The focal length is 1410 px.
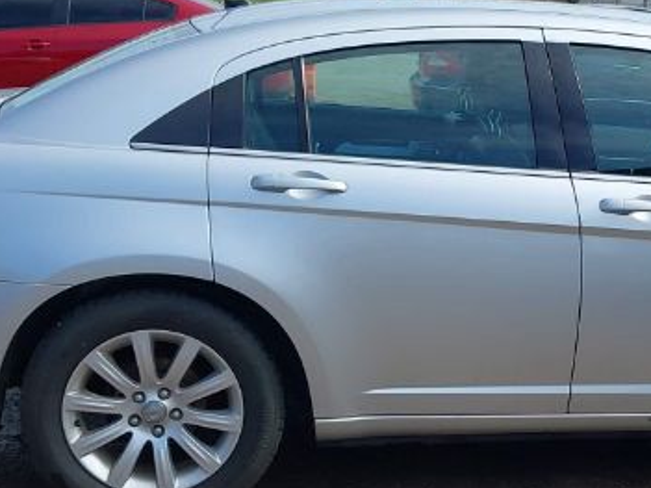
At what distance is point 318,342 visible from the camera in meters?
4.59

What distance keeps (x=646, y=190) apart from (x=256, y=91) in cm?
133

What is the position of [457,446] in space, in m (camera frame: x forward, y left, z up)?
(5.48, -0.51, -0.79)

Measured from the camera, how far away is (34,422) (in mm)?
4629

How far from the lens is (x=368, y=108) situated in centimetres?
473

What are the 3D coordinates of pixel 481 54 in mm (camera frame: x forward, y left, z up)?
(4756, -526, 641)

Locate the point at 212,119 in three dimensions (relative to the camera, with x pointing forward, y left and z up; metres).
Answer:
(4.67, 0.36, 0.40)

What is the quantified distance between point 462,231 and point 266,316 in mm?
699

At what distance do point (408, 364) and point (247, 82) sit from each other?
1.07m

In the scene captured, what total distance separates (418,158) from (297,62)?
516 mm

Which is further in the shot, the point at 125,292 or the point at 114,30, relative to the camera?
the point at 114,30

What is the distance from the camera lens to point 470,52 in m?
4.75

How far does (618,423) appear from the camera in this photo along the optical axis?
4740 mm

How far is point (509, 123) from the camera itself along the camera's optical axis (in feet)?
15.4

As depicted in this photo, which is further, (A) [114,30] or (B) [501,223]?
(A) [114,30]

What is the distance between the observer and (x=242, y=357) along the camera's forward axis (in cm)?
457

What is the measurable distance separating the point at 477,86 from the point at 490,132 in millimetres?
170

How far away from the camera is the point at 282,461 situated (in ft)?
17.6

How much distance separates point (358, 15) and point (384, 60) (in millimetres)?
204

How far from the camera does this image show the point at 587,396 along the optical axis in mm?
4689
